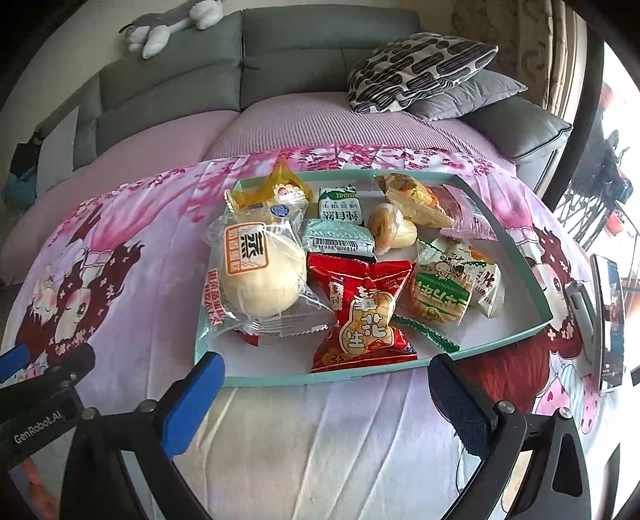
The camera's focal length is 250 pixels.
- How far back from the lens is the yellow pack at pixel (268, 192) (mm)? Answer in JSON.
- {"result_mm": 222}
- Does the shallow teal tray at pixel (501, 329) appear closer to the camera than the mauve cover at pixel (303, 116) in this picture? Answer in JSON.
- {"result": true}
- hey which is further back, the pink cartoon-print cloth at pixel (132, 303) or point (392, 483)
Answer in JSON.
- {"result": "pink cartoon-print cloth at pixel (132, 303)"}
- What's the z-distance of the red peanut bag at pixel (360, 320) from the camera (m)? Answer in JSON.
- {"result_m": 0.139}
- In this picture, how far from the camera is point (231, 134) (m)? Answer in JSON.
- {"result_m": 0.478}
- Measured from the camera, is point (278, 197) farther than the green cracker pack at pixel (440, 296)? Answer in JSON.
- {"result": true}
